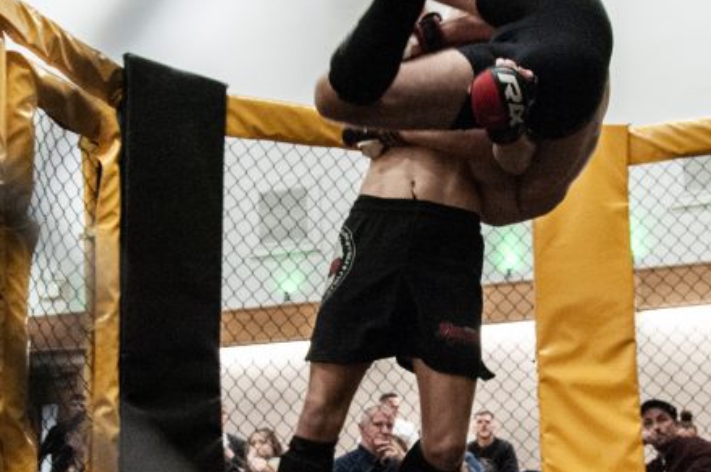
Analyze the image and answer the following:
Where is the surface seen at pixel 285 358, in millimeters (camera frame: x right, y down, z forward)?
(-488, 850, 7062)

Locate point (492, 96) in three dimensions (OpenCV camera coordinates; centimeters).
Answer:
(19, -19, 145)

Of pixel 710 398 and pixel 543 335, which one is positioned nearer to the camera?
pixel 543 335

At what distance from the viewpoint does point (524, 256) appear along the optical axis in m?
6.70

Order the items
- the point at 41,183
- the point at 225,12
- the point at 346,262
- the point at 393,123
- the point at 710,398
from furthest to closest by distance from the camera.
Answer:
the point at 225,12, the point at 710,398, the point at 41,183, the point at 346,262, the point at 393,123

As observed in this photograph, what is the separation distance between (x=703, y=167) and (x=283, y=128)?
4060 mm

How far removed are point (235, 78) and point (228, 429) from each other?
2639 millimetres

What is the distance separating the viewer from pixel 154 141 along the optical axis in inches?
102

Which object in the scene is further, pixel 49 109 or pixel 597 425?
pixel 597 425

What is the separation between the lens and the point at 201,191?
8.81 ft

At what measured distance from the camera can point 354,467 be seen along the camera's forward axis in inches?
136

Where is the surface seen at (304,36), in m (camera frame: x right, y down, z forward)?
(-0.37, -1.45, 7.62)

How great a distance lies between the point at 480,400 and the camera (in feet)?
21.7

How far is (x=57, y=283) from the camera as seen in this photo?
2464mm

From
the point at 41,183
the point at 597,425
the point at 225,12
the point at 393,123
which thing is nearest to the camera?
the point at 393,123

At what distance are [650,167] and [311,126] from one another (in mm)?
3954

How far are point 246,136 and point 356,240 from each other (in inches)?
45.3

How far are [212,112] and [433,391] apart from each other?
1212 millimetres

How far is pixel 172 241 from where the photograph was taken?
2589mm

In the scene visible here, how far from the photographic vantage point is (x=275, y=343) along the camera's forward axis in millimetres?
6906

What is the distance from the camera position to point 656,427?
12.4 ft

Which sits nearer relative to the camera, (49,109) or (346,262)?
(346,262)

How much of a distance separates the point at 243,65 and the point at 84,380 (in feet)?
18.1
